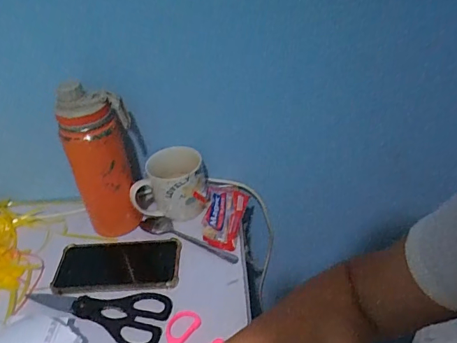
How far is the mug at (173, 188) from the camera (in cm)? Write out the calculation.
Opposite edges: (129, 190), (207, 190)
Actual size across the line of sight ≈ 11.6 cm
Size in the image = 207 - 129 = 78 px
Focal length ≈ 430 px
Depth = focal length * actual size / size in the image = 430 * 11.6 / 78 = 63.9 cm
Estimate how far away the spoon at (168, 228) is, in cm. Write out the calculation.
Opposite edges: (140, 222), (238, 258)
Actual size across the line of sight ≈ 15.1 cm
Size in the image = sqrt((238 - 140)^2 + (258 - 222)^2) = 104 px
Depth = focal length * actual size / size in the image = 430 * 15.1 / 104 = 62.4 cm
